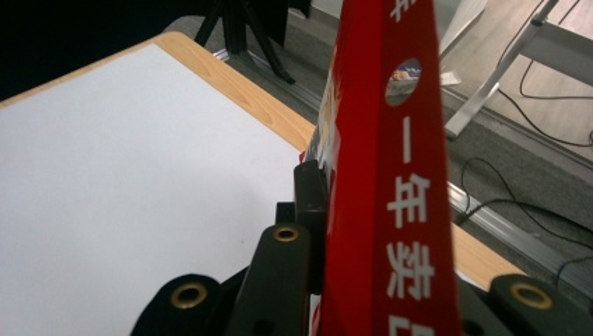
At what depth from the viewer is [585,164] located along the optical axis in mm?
1286

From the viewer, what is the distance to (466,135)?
1320mm

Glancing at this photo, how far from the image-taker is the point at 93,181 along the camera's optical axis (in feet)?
1.12

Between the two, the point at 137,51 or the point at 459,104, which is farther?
the point at 459,104

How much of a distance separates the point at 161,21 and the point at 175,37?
3.155ft

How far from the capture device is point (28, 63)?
39.97 inches

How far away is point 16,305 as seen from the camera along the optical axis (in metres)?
0.27

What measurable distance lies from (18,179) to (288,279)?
40.8cm

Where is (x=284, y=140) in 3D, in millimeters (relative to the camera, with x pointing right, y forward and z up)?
(-15, 396, 35)

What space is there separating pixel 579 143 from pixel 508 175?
18.10 inches

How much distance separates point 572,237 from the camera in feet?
3.57

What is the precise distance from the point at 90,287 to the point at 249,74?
1.28 meters

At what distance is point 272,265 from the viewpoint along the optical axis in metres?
0.07

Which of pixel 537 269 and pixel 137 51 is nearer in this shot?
pixel 137 51

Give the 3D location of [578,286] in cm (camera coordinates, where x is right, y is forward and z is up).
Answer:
(92.4, 99.1, -38.8)

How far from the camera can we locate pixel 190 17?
1.49 m

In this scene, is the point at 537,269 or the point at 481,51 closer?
the point at 537,269
